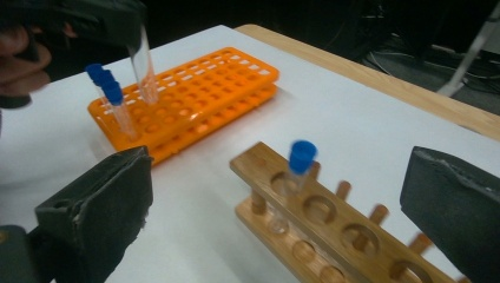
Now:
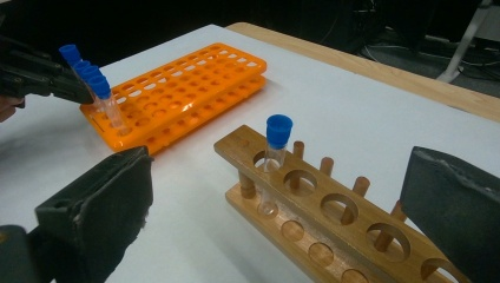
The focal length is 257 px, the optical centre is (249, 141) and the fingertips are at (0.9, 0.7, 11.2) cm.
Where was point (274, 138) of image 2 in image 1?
[297, 165]
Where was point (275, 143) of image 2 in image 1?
[297, 169]
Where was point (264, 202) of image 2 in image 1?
[276, 220]
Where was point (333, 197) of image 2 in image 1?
[352, 226]
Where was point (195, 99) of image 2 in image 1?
[206, 106]
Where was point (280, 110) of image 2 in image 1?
[291, 121]
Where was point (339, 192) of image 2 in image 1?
[359, 223]
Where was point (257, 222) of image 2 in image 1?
[267, 240]
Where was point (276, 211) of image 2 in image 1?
[287, 230]
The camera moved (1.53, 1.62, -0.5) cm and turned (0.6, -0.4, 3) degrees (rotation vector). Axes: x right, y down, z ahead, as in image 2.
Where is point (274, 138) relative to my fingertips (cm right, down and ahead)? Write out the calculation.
In image 1: (297, 165)
Lens distortion: small
Without the rotation = (297, 165) rotated by (-0.6, 0.4, -3) degrees = (300, 165)
Parallax in y = 165 - 138 = 27 px
Pixels from centre = 165 - 141 = 24 px
Depth = (focal length * move down - pixels from centre * move ahead) / parallax = (257 * 1.62 - 24 * (-0.5)) / 27 = (416.34 - (-12)) / 27 = 428.34 / 27 = 15.9 cm
Right of the camera = (x - centre x) * depth / focal length = (274 - 249) * 15.9 / 257 = 1.5 cm
Down from the camera = (y - centre y) * depth / focal length = (138 - 141) * 15.9 / 257 = -0.2 cm
Offset = (right, down, depth) - fingertips = (1.5, -0.2, 15.9) - (0.9, 0.7, 11.2) = (0.6, -0.9, 4.7) cm
Between the fingers? no
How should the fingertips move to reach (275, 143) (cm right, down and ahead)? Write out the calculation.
In image 1: (297, 169)
Lens distortion: small
Without the rotation = (297, 169) rotated by (-0.6, 0.4, -3) degrees = (300, 169)
Parallax in y = 169 - 143 = 26 px
Pixels from centre = 169 - 141 = 28 px
Depth = (focal length * move down - pixels from centre * move ahead) / parallax = (257 * 1.62 - 28 * (-0.5)) / 26 = (416.34 - (-14)) / 26 = 430.34 / 26 = 16.6 cm
Right of the camera = (x - centre x) * depth / focal length = (275 - 249) * 16.6 / 257 = 1.7 cm
Down from the camera = (y - centre y) * depth / focal length = (143 - 141) * 16.6 / 257 = 0.1 cm
Offset = (right, down, depth) - fingertips = (1.7, 0.1, 16.6) - (0.9, 0.7, 11.2) = (0.8, -0.6, 5.4) cm
Between the fingers? no
